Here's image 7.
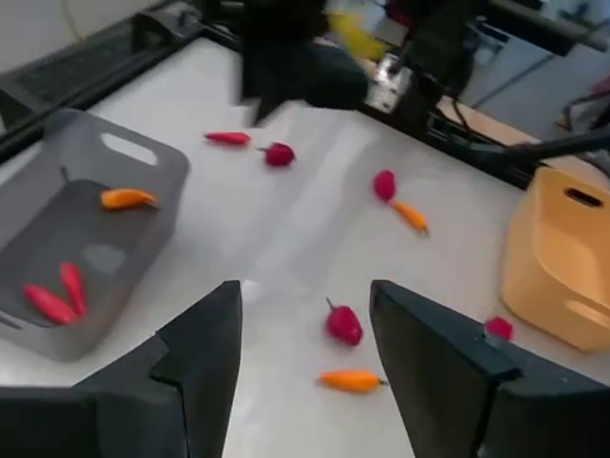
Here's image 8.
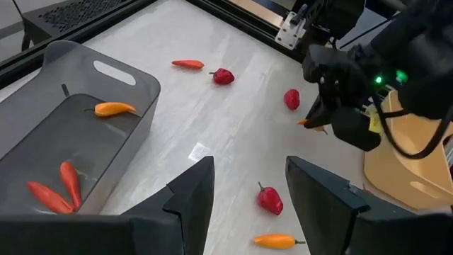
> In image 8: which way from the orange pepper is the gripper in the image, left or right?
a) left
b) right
b)
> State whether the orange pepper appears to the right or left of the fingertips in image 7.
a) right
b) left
b)
